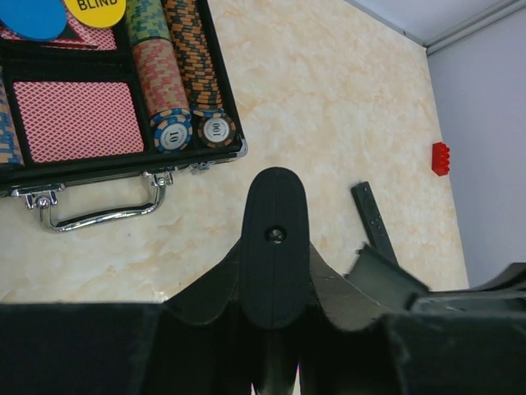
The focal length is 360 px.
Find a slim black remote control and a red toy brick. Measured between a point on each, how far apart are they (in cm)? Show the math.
Slim black remote control: at (362, 192), depth ≈ 54.1 cm
Red toy brick: at (441, 151), depth ≈ 73.4 cm
Difference across the image ≈ 23.1 cm
Depth difference = 73.4 − 54.1 = 19.3 cm
Straight-line distance = √(difference across the image² + depth difference²) = √(23.1² + 19.3²) = 30.1 cm
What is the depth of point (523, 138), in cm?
72.6
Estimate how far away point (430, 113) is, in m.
0.776
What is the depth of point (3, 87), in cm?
25.2
